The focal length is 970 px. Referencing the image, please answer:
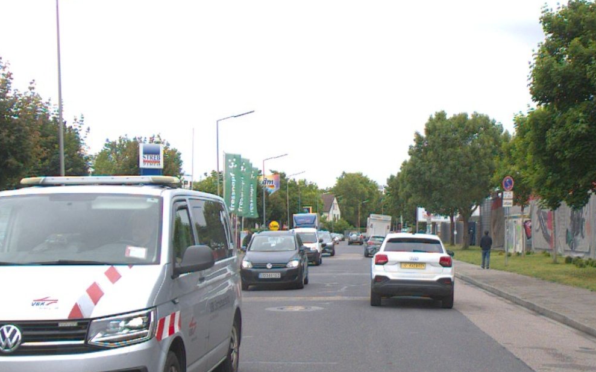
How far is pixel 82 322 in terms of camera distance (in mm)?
6896

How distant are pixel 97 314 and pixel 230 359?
3.35m

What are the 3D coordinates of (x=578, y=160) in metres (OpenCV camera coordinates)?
(8.83, -0.78, 30.20)

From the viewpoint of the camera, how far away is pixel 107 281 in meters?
7.03

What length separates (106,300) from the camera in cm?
710

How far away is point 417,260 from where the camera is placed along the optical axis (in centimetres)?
1957

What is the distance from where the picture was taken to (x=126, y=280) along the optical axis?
7.28 meters

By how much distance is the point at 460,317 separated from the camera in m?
17.9

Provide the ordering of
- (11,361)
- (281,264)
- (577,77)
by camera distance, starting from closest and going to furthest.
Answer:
(11,361) < (281,264) < (577,77)

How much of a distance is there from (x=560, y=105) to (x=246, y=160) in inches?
1721

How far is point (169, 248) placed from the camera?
8.68m

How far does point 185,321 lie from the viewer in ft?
25.2

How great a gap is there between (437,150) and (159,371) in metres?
68.2

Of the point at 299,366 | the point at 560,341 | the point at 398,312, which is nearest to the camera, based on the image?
the point at 299,366

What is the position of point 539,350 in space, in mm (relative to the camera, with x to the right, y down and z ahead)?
(3323, 2158, 13152)

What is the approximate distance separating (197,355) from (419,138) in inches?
2729

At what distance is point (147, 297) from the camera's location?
24.2 ft

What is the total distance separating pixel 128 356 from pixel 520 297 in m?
18.0

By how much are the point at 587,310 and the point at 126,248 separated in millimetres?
11649

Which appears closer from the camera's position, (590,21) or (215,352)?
(215,352)

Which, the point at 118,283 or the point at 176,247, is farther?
the point at 176,247

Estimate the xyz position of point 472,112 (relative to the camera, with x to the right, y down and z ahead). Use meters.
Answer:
(13.92, -5.57, 77.28)
